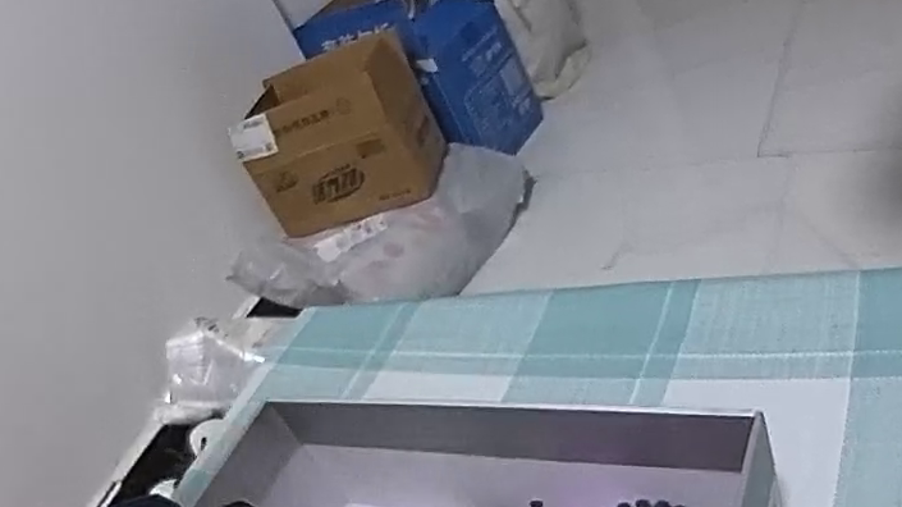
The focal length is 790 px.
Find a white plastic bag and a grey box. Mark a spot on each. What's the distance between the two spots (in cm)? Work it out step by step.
White plastic bag: at (427, 247), depth: about 112.4 cm
Grey box: at (370, 473), depth: about 28.9 cm
Gap in the image plane: about 18.5 cm
Depth gap = 112.4 - 28.9 = 83.5 cm
Straight-line distance = sqrt(gap in the image plane^2 + depth gap^2) = sqrt(18.5^2 + 83.5^2) = 85.5 cm
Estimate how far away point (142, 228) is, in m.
1.08
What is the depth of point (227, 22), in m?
1.20
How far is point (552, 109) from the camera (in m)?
1.57
